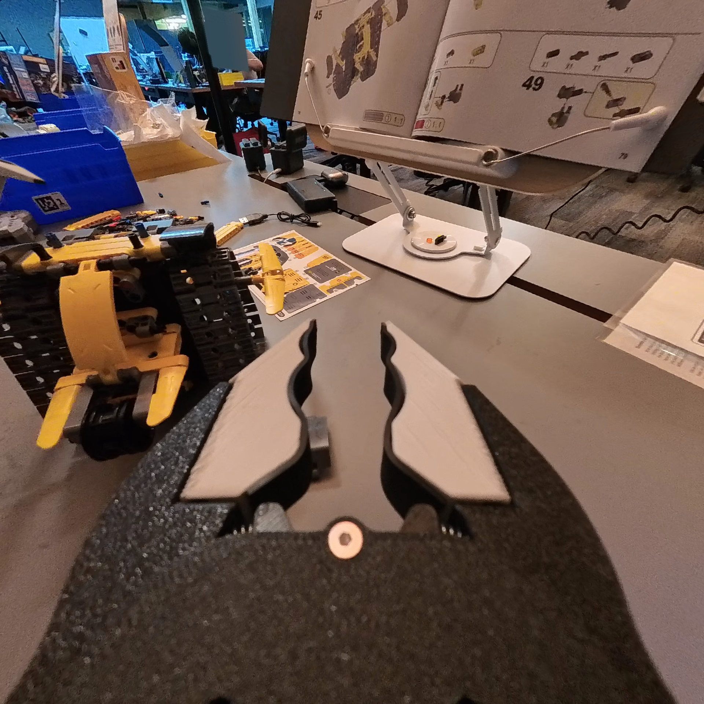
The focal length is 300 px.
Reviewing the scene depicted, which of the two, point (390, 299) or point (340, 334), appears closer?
point (340, 334)

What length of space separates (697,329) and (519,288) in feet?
0.527

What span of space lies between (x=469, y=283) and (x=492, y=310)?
50 mm

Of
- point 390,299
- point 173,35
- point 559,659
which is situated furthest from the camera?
point 173,35

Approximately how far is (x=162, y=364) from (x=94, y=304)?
0.045 meters

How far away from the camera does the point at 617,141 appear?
0.187 meters

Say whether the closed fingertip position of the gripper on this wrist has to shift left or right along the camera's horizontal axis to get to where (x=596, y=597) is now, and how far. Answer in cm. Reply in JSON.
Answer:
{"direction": "right", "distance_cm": 4.0}

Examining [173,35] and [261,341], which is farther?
[173,35]

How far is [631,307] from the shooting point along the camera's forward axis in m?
0.313

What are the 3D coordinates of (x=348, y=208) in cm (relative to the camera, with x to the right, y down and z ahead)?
(-0.7, -26.3, 54.1)

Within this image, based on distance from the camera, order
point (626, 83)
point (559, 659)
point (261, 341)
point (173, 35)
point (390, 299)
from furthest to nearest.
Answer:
point (173, 35) → point (390, 299) → point (261, 341) → point (626, 83) → point (559, 659)

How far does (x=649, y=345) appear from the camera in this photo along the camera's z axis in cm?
27.3

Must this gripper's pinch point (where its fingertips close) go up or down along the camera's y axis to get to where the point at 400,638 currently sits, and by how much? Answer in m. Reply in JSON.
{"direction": "down", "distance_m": 0.055}

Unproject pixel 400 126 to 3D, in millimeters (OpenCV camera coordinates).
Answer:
(45, -210, 276)

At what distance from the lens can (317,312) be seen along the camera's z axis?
12.89 inches

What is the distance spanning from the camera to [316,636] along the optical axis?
4.1cm

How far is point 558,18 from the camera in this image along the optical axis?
18.6 centimetres

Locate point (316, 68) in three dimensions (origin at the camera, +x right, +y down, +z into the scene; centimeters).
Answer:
(-4.1, -32.2, 33.6)

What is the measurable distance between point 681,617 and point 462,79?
35.4 cm

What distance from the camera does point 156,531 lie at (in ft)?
0.186

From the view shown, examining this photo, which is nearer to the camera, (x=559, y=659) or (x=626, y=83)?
(x=559, y=659)

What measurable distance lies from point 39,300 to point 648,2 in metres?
0.388

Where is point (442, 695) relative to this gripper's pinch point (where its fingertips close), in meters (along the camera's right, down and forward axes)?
(0.011, 0.058, -0.116)

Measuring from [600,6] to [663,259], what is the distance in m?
2.347

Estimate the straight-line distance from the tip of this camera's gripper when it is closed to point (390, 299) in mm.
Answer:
199

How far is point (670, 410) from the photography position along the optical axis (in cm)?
22.6

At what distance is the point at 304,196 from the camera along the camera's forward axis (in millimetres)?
525
